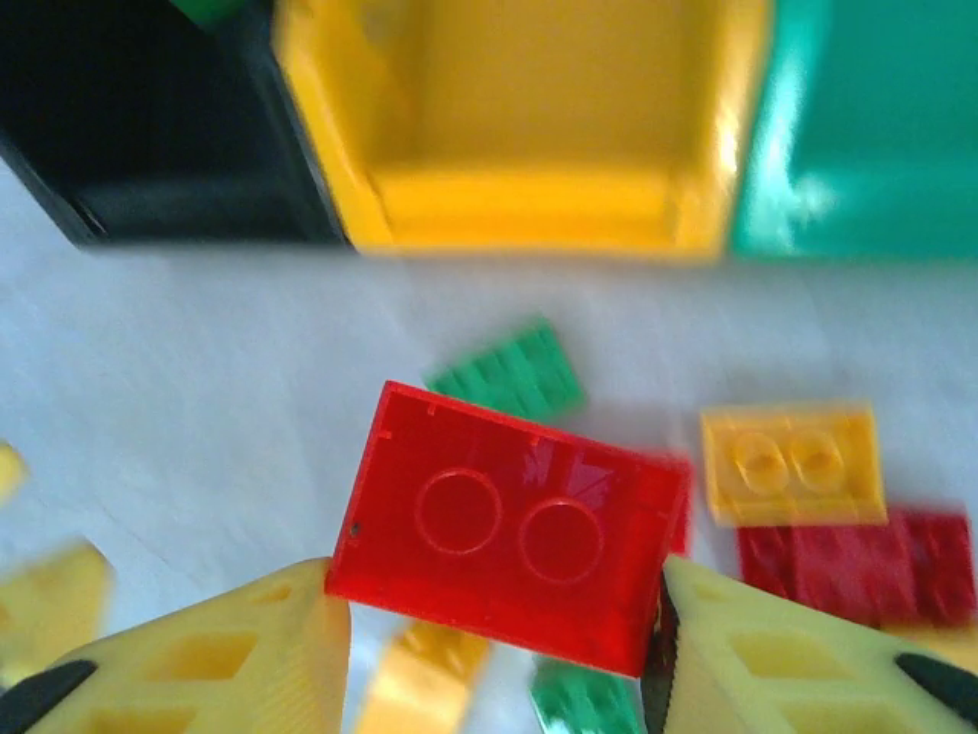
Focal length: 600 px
1. Would you mind estimating how wide the small red plastic lego brick located at (x=512, y=528) is?
(a) 17 mm
(b) 31 mm
(b) 31 mm
2. Sanity check: how long is the small red plastic lego brick located at (x=512, y=528) really?
(a) 26 mm
(b) 15 mm
(c) 46 mm
(c) 46 mm
3. Given the yellow-orange open plastic bin located at (x=527, y=207) and the small red plastic lego brick located at (x=512, y=528), return the one closer to the camera.
(a) the yellow-orange open plastic bin
(b) the small red plastic lego brick
(b) the small red plastic lego brick
4. What is the distance between the small red plastic lego brick located at (x=512, y=528) and the yellow-orange open plastic bin located at (x=527, y=207), measured point to point?
(a) 60 mm
(b) 169 mm
(c) 85 mm
(d) 120 mm
(d) 120 mm
